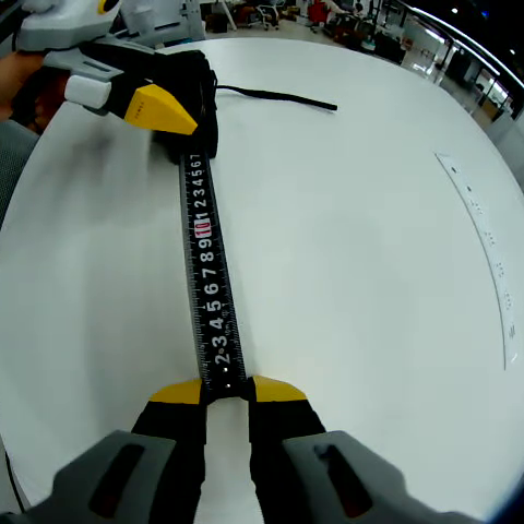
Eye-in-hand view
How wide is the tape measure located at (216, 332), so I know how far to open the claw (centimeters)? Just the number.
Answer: 2.2
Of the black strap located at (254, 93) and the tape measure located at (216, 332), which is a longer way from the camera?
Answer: black strap
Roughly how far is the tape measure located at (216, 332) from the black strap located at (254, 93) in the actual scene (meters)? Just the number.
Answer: 0.255
